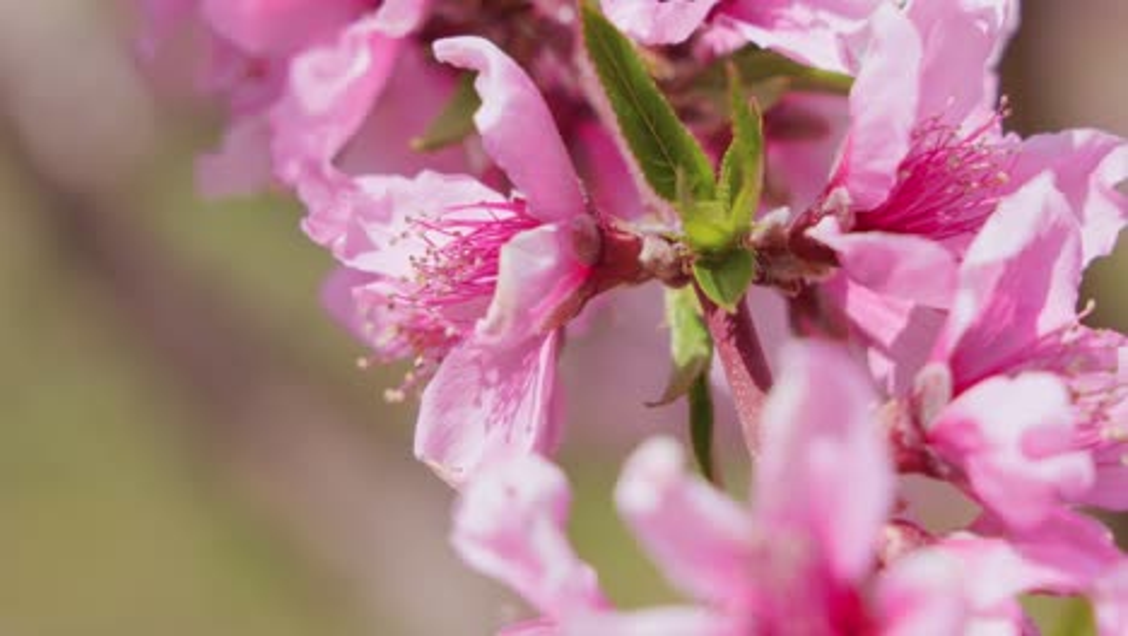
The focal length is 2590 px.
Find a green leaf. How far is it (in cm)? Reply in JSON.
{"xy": [743, 157], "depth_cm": 19.2}
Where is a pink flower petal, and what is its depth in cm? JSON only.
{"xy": [825, 458], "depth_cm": 15.5}
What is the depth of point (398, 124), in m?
0.26
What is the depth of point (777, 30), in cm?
21.2
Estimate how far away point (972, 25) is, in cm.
20.0
